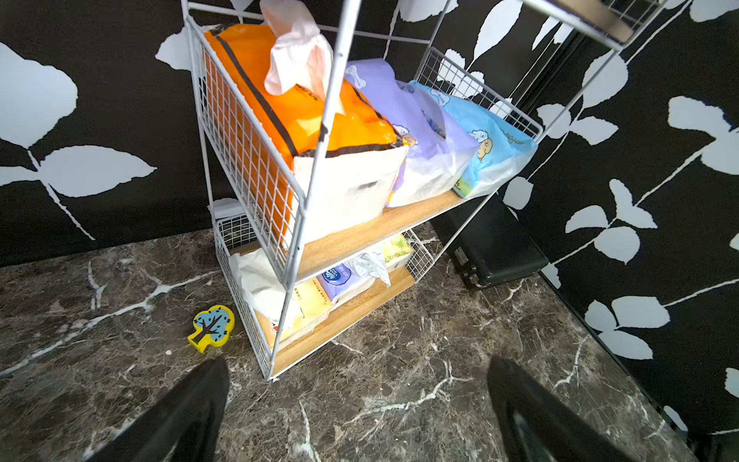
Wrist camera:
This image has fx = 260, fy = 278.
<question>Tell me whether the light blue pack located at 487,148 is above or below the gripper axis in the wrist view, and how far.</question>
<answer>up: 3.3 centimetres</answer>
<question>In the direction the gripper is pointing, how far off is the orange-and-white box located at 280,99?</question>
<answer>10.1 centimetres</answer>
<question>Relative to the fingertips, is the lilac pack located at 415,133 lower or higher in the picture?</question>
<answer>higher</answer>
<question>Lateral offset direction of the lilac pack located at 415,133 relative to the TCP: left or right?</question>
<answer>right</answer>
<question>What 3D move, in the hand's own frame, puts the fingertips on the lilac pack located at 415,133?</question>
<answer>right: 4.4 centimetres, up: 5.4 centimetres, forward: 16.1 centimetres</answer>
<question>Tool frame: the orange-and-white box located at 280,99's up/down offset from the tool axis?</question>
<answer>up: 8.0 centimetres</answer>
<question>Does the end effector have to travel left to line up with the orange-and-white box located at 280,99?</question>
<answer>yes</answer>
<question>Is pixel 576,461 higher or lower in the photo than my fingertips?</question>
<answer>lower</answer>
